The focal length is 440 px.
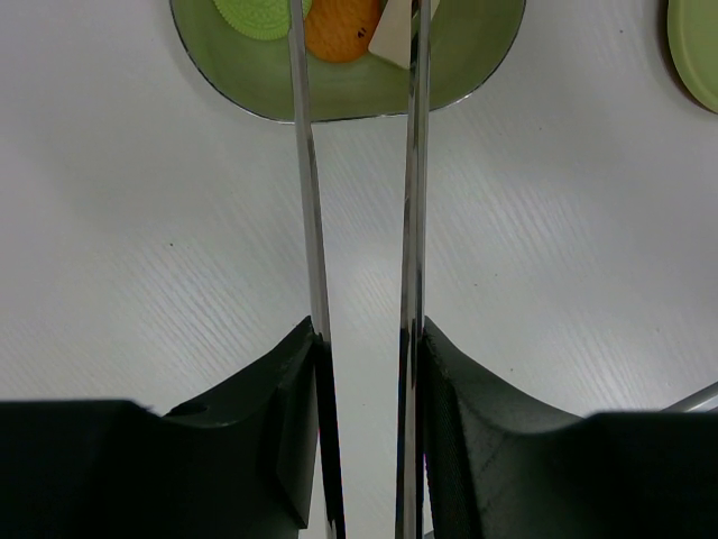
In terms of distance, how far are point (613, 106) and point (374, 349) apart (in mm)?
183

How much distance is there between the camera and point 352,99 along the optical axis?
20.6 cm

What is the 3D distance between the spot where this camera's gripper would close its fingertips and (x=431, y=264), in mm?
103

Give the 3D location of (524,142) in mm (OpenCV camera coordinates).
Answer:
(83, -67, 228)

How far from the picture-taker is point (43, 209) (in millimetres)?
219

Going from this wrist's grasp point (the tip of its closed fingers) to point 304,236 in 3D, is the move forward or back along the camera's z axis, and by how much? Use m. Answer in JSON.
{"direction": "forward", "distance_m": 0.084}

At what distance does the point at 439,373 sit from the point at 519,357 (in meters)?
0.19

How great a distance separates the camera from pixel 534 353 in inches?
10.45

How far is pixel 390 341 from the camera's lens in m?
0.26

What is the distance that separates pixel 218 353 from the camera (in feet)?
0.82

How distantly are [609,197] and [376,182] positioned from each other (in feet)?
0.43

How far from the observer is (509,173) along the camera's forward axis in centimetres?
23.2

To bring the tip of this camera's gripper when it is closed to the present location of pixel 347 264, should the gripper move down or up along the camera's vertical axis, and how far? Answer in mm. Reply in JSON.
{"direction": "up", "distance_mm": 22}

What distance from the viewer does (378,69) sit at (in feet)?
0.67

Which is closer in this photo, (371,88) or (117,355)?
(371,88)

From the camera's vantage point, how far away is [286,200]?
0.23 metres

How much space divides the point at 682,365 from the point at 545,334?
98 mm

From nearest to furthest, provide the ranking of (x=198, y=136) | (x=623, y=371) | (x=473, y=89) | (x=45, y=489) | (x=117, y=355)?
(x=45, y=489), (x=473, y=89), (x=198, y=136), (x=117, y=355), (x=623, y=371)

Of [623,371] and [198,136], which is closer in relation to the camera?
[198,136]

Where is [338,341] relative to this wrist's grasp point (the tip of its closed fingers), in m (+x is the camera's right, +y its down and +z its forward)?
(-0.016, 0.022, 0.103)

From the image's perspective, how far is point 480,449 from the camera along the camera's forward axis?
0.06 meters

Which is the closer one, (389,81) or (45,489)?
(45,489)

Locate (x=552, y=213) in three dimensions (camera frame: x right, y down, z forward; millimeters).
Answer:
(104, -31, 241)

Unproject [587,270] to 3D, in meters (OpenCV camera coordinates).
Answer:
(0.129, 0.000, 0.252)

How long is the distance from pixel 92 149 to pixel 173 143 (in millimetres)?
39

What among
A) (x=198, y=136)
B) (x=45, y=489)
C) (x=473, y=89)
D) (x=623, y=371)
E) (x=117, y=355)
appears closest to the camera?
(x=45, y=489)

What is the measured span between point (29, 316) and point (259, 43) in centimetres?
18.8
